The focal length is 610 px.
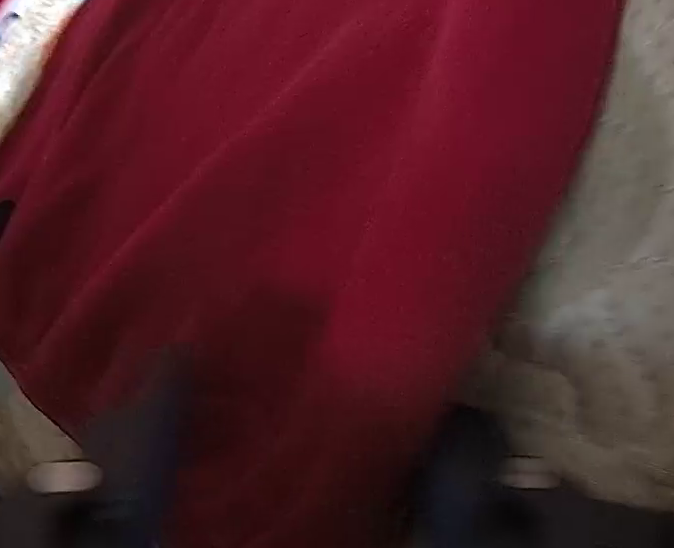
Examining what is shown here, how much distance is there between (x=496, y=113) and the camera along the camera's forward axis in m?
0.11

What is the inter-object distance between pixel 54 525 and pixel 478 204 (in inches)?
3.43

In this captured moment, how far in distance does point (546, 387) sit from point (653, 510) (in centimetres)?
3.1

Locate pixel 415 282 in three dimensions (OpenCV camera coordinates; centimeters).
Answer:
(1.4, 0.2, 11.1)

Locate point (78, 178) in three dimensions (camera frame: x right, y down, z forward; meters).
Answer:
(-0.099, -0.035, 0.220)

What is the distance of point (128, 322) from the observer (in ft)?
0.53

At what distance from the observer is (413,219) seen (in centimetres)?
11.5

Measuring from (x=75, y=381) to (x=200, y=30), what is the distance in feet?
0.44

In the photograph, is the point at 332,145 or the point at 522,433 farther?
the point at 332,145

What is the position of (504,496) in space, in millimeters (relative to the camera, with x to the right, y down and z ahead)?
(24, 32, 82)

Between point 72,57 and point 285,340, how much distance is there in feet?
0.84

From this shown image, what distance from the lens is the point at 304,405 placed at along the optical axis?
0.12 meters

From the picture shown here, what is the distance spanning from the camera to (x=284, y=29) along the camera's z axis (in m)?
0.18

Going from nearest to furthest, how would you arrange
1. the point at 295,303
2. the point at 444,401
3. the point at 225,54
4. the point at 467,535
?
the point at 467,535
the point at 444,401
the point at 295,303
the point at 225,54

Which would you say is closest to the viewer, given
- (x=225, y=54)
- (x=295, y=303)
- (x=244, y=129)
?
(x=295, y=303)

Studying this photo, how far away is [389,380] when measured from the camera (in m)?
0.11

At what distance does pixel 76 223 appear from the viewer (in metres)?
0.21

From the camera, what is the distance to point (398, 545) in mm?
107

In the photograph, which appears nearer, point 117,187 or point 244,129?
point 244,129

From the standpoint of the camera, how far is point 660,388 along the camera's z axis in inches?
3.55

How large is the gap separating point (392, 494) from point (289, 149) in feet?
0.27

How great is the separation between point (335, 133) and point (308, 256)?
0.03 metres
